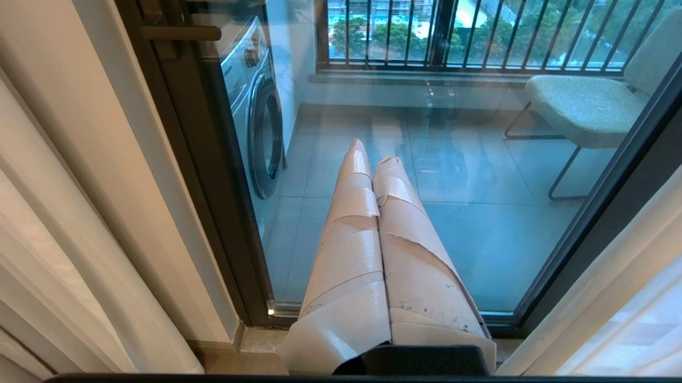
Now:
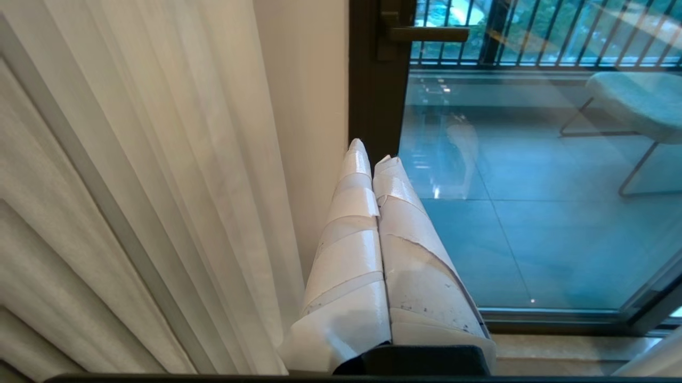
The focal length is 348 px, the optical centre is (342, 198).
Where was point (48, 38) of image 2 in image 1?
out of view
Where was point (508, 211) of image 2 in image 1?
[454, 221]
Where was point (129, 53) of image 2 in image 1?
out of view
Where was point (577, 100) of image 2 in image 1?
[520, 104]
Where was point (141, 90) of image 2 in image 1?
out of view
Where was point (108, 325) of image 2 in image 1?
out of view
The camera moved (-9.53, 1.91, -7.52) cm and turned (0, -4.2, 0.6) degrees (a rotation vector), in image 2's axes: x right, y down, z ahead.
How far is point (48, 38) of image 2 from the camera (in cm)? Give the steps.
Match in image 1: out of view, so can't triangulate
Depth ≈ 35.7 cm
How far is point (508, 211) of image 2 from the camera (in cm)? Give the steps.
Match in image 1: (454, 221)
Lens distortion: small
Corrected for the turn = (454, 221) rotated by (0, 4.2, -0.6) degrees = (483, 220)
Disparity in x = 483 - 508 = -25 px
Pixels from centre = 483 - 342 = 141 px
Depth = (focal length × move right - pixels from centre × move ahead) / disparity = (348 × (-9.53) - 141 × (-7.52)) / (-25) = (-3316.44 - (-1060.32)) / (-25) = -2256.12 / (-25) = 90.2 cm
